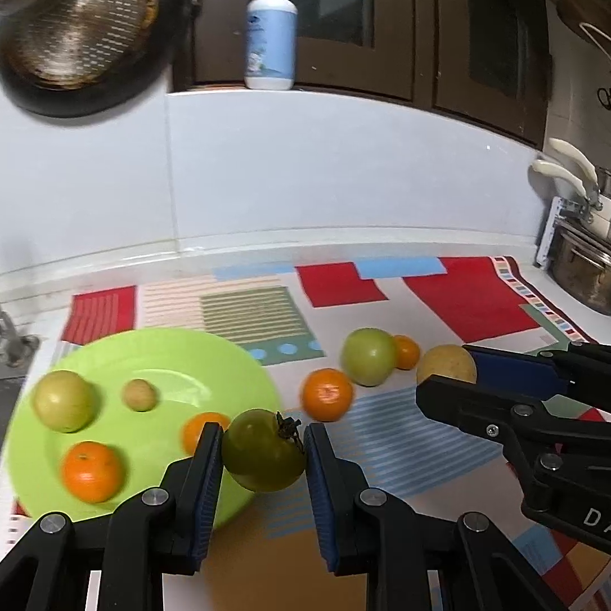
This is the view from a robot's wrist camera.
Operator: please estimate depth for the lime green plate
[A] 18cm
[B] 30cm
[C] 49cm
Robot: B
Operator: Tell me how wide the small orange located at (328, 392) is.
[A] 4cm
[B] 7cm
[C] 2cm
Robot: A
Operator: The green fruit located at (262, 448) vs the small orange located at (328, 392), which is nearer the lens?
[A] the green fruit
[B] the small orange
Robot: A
